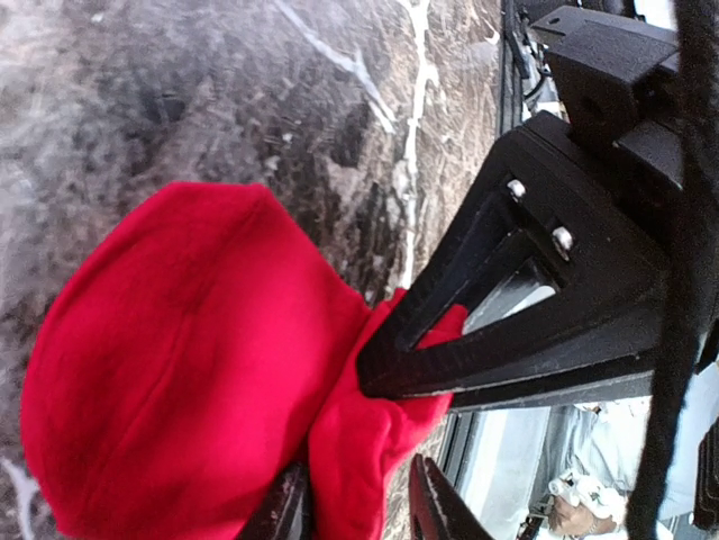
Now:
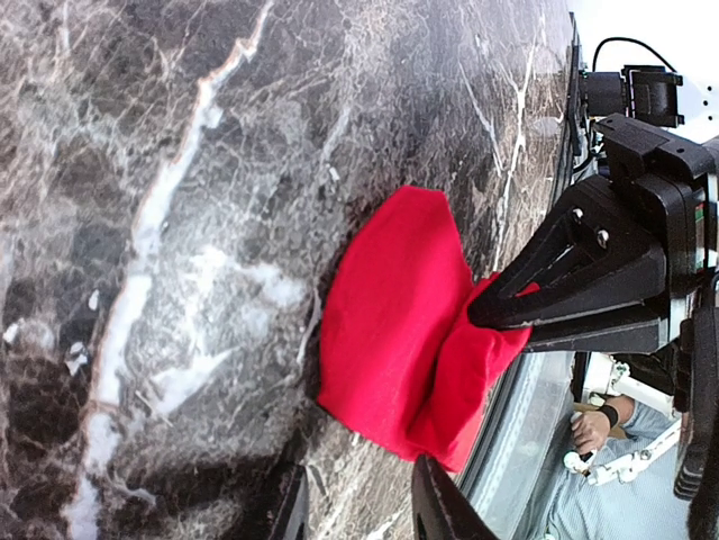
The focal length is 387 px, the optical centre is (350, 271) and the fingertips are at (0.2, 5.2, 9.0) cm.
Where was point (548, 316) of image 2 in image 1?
[473, 384]
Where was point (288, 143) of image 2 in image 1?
out of view
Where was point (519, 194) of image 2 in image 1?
[438, 145]
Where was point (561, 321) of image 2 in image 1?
[496, 386]
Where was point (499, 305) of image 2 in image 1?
[396, 364]
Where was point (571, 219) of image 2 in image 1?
[507, 197]
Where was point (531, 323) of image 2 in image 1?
[449, 391]
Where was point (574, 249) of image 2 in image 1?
[519, 237]
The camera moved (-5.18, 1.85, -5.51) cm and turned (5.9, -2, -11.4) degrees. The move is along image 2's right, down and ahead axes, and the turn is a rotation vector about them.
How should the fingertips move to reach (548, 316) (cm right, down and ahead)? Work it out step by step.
Match in image 1: (473, 384)
Lens distortion: large, but it has little effect on this depth
Corrected for the turn = (473, 384) rotated by (-5.9, 2, 11.4) degrees = (463, 455)
Parallax in y = 455 - 316 = 139 px
Pixels from centre = 455 - 271 = 184 px
Depth = (focal length * move down - pixels from centre * move ahead) / parallax = (387 * 1.85 - 184 * (-5.51)) / 139 = (715.95 - (-1013.84)) / 139 = 1729.79 / 139 = 12.4 cm
Right of the camera: about 7.0 cm
Down from the camera: about 1.6 cm
From the fingertips = (right, down, depth) - fingertips = (7.0, 1.6, 12.4) - (0.2, 5.2, 9.0) = (6.8, -3.6, 3.4) cm
If I closed now, would that point be between the fingertips? no
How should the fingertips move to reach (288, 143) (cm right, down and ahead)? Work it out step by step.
Match in image 1: out of view, so can't triangulate
Depth: about 8.1 cm
Right of the camera = (x - centre x) * depth / focal length = (288 - 350) * 8.1 / 387 = -1.3 cm
Down from the camera = (y - centre y) * depth / focal length = (143 - 271) * 8.1 / 387 = -2.7 cm
From the fingertips = (right, down, depth) - fingertips = (-1.3, -2.7, 8.1) - (0.2, 5.2, 9.0) = (-1.5, -7.9, -0.9) cm
If I closed now, would that point be between the fingertips? no
